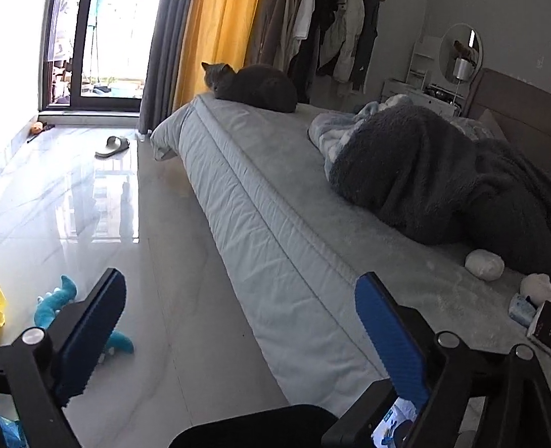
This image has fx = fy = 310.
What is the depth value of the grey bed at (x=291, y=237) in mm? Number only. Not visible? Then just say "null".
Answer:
485
